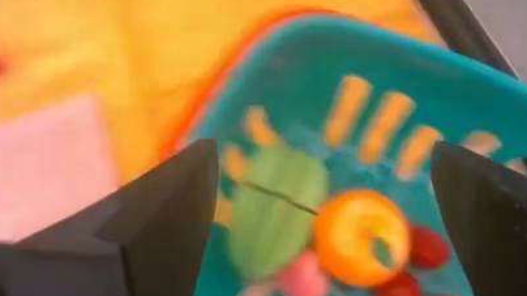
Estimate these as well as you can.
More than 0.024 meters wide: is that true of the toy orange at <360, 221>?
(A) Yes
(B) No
(A) Yes
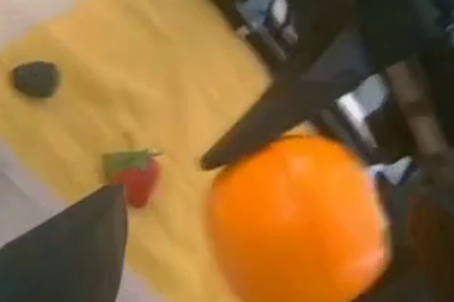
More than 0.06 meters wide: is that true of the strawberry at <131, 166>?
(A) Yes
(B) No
(B) No
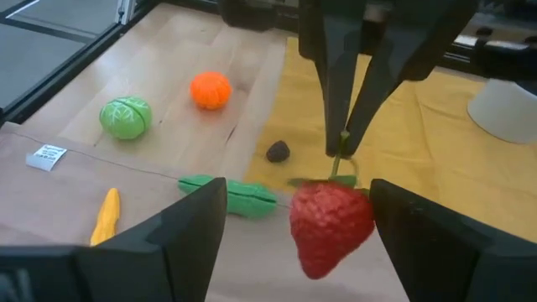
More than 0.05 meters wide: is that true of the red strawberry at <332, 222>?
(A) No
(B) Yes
(A) No
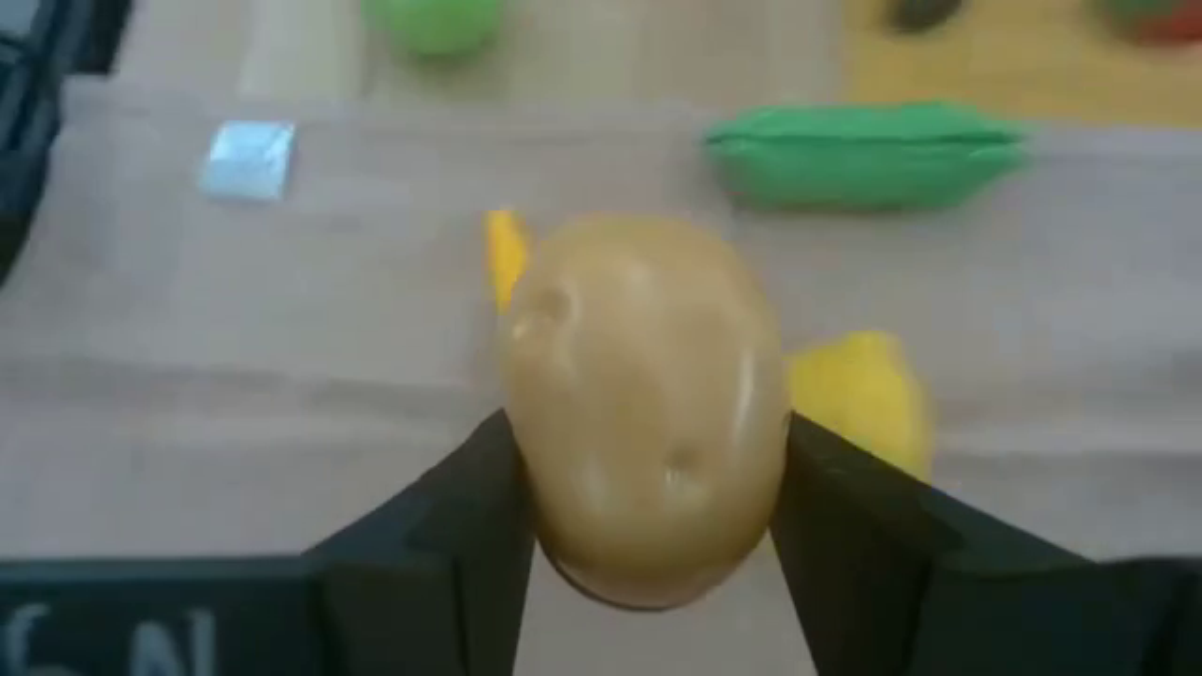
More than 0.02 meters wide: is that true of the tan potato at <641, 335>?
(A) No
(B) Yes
(B) Yes
